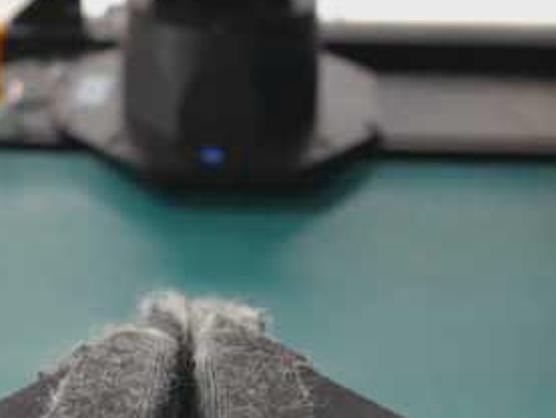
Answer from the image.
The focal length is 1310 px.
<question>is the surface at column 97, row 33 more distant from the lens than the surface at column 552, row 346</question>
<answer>yes</answer>
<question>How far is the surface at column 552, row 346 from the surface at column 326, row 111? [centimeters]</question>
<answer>22.7 cm</answer>
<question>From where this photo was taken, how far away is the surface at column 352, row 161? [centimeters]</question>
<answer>80.6 cm</answer>
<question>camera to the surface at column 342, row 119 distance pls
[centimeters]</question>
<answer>79.3 cm</answer>
